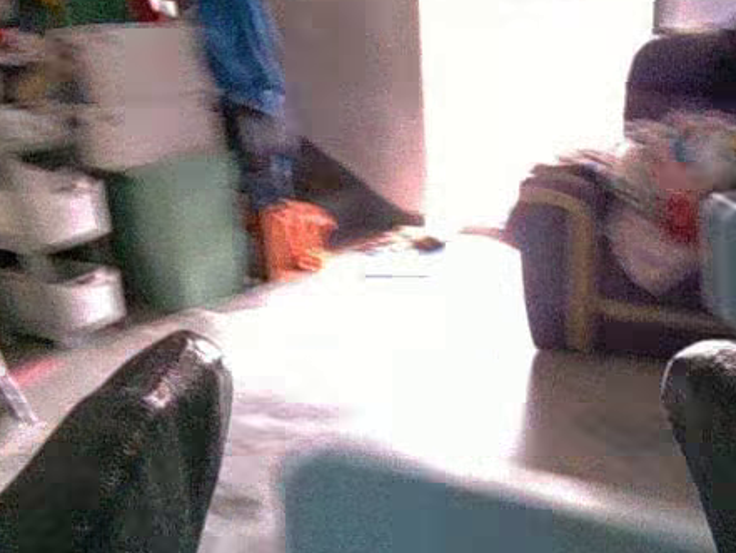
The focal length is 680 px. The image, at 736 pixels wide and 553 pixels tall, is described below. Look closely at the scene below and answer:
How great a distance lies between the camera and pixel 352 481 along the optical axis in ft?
1.398

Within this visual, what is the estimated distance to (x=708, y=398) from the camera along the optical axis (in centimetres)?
8.5

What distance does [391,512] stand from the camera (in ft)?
1.357

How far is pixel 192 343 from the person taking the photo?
3.98 inches

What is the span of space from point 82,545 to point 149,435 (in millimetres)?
15

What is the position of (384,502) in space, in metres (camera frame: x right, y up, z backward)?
(0.010, -0.141, -0.415)

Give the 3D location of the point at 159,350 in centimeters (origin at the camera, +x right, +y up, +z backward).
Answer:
(-3.0, -1.1, -9.8)

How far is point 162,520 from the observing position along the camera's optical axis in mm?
73

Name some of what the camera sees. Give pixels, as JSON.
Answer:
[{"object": "green bin", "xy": [184, 229]}]

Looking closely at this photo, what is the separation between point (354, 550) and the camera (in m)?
0.432

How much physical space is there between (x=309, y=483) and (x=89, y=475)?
15.68 inches

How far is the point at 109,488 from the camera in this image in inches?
2.50

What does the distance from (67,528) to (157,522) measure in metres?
0.014

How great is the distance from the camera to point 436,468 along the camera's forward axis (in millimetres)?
397
